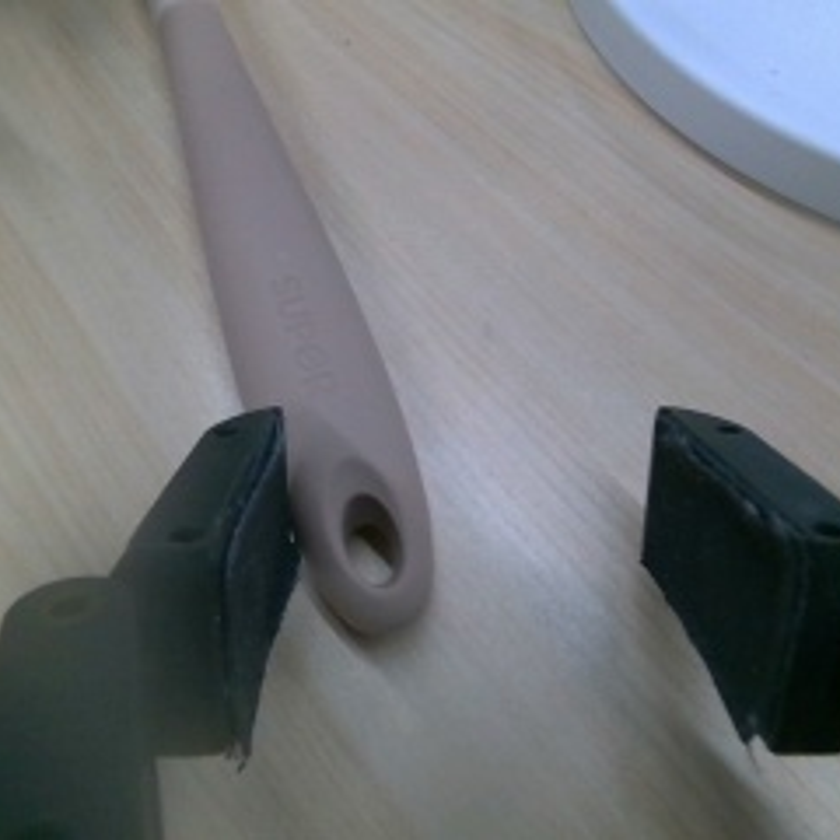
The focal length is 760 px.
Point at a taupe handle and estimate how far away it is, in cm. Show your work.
Pixel: (274, 299)
Edges: (224, 335), (349, 288)
Size in pixels = √((349 − 224)² + (335 − 288)²) = 134 px
Actual size ≈ 2.2 cm
Depth = focal length × actual size / size in pixels = 760 × 2.2 / 134 = 12.5 cm
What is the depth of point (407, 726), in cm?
10.6
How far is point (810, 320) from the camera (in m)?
0.129
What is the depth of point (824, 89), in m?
0.139
